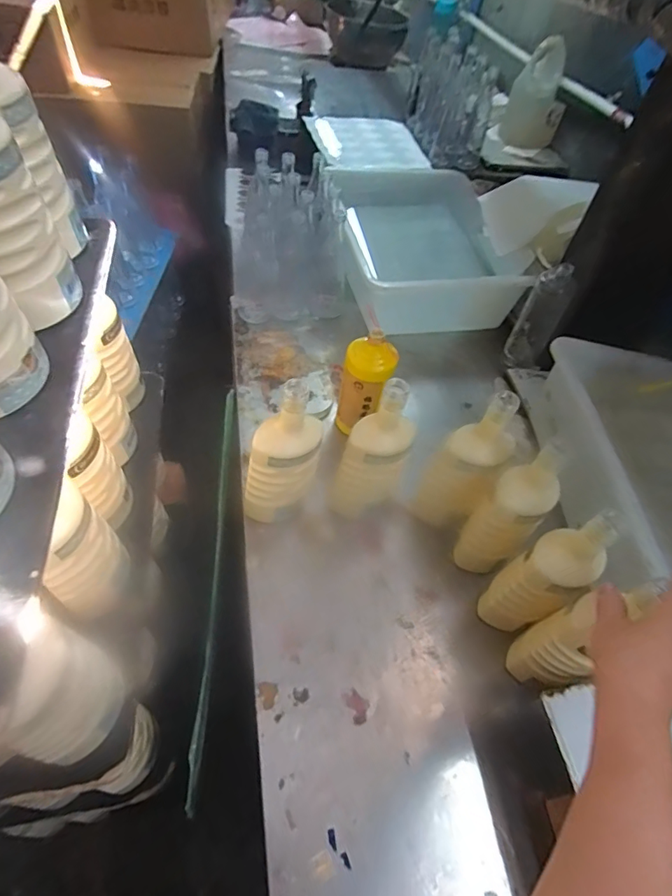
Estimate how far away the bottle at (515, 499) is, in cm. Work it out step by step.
Edge pixels: (563, 447), (463, 570)
Physical size ≈ 20.8 cm
Size in pixels = sqrt((563 - 463)^2 + (570 - 447)^2) = 159 px
Focal length ≈ 480 px
Depth = focal length * physical size / size in pixels = 480 * 20.8 / 159 = 62.8 cm
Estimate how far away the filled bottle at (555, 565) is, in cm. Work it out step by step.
Edge pixels: (478, 618), (615, 519)
Physical size ≈ 20.5 cm
Size in pixels = sqrt((615 - 478)^2 + (618 - 519)^2) = 169 px
Depth = focal length * physical size / size in pixels = 480 * 20.5 / 169 = 58.2 cm
